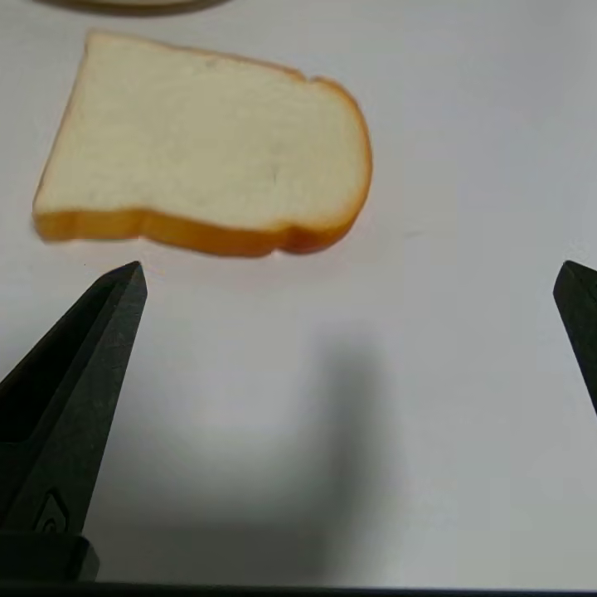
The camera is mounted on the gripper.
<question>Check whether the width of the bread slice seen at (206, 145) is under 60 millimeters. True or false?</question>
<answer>false</answer>
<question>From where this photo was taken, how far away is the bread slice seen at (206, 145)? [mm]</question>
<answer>235</answer>
